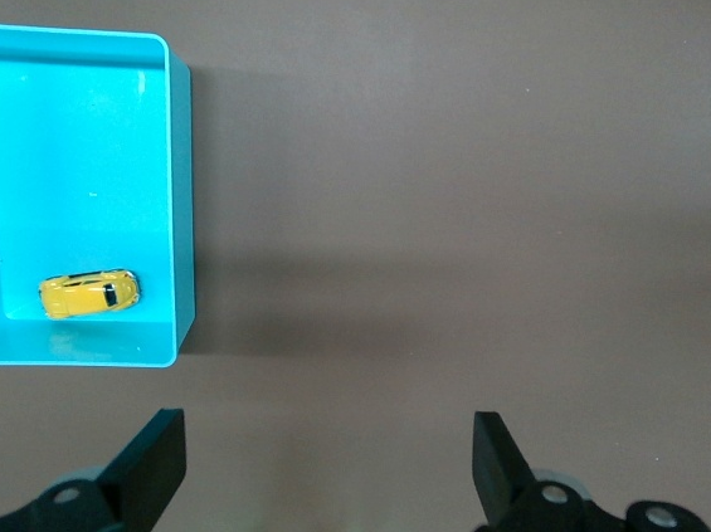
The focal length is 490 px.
the yellow beetle car span across	4.4 centimetres.
the yellow beetle car real-world length	10.5 centimetres.
the yellow beetle car range from camera	54.1 centimetres.
